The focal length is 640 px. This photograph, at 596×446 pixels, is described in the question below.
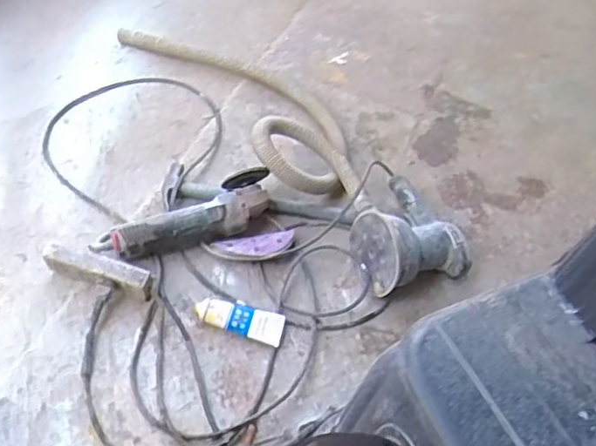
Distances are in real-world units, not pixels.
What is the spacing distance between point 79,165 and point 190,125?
0.771ft

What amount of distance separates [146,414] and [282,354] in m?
0.218

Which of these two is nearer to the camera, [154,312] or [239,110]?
[154,312]

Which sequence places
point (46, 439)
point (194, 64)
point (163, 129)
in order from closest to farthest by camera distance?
1. point (46, 439)
2. point (163, 129)
3. point (194, 64)

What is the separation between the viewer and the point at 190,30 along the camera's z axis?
153.9 centimetres

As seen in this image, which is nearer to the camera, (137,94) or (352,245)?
(352,245)

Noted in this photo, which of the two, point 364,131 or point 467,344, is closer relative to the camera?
point 467,344

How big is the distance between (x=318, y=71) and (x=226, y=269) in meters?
0.600

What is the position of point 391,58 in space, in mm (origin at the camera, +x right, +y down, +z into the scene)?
(228, -402, 1568)

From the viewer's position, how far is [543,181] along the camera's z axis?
1297 millimetres

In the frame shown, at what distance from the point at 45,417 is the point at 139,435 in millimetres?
130

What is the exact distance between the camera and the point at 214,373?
3.103 feet

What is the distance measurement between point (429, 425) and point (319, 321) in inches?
16.78

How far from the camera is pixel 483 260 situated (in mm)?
1151

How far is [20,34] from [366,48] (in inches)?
32.55

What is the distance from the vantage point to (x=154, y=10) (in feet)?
5.196

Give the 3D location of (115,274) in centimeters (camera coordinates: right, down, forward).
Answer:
(-27.8, 7.9, 97.4)

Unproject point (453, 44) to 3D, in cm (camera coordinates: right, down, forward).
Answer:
(38.2, -43.9, 157.9)

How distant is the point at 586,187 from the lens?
1.301 metres

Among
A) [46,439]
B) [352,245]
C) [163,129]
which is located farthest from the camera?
[163,129]

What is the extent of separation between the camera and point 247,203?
108.6 centimetres

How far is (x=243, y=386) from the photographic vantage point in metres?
0.940

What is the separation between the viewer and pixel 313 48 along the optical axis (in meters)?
1.485
